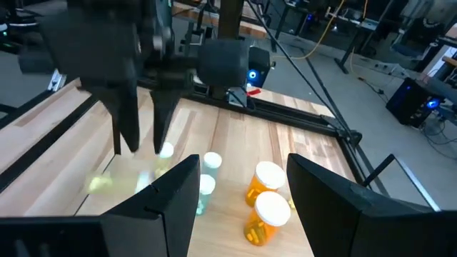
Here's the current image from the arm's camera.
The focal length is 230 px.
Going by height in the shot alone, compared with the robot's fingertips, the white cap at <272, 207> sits lower.
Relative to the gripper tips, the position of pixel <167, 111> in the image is higher.
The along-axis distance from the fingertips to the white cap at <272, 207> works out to 13.8 centimeters.
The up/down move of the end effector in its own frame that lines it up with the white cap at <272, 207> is 13.8 centimeters down.
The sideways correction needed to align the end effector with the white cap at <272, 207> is 4.6 centimeters right.
